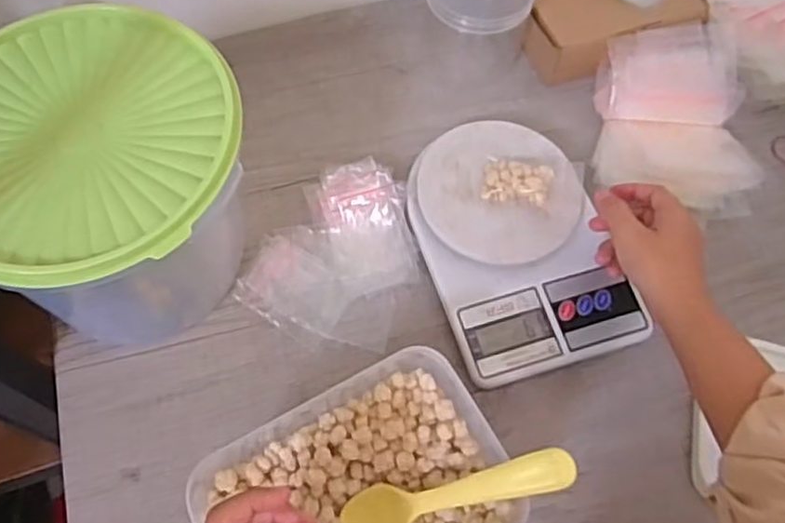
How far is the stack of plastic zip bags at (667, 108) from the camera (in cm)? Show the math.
Endpoints: (700, 24), (700, 213)
Real size ~ 16.7 cm
Size in pixels = 213 - 24 = 189 px
Focal length ~ 680 px
Depth = focal length * real size / size in pixels = 680 * 16.7 / 189 = 60.1 cm
